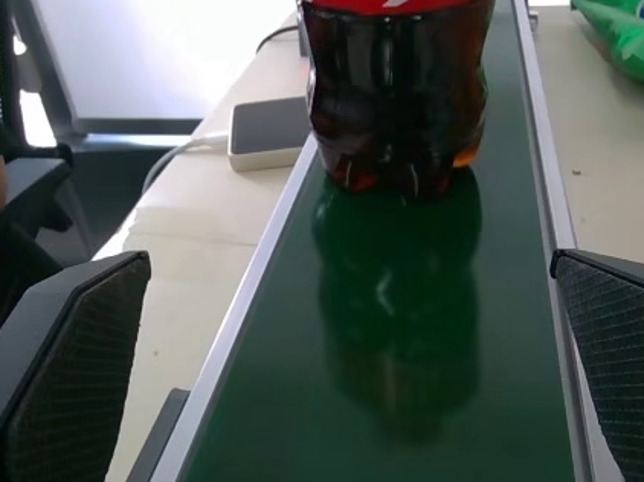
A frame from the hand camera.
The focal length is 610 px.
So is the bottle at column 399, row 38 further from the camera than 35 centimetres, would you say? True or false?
false
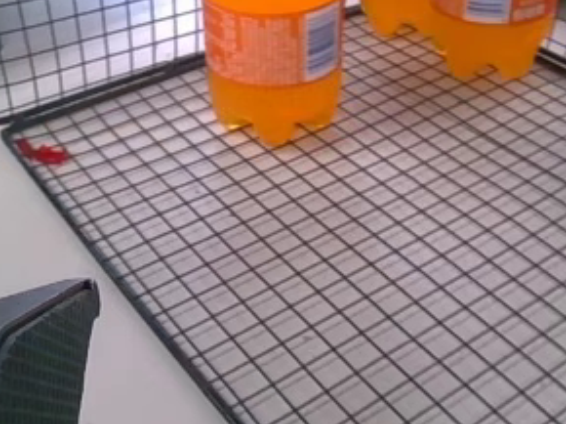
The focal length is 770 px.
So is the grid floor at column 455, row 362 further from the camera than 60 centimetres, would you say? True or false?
false
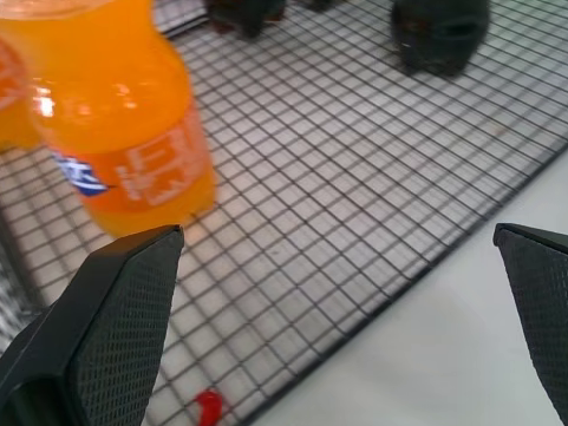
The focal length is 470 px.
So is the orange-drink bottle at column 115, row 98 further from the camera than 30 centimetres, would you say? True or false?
false
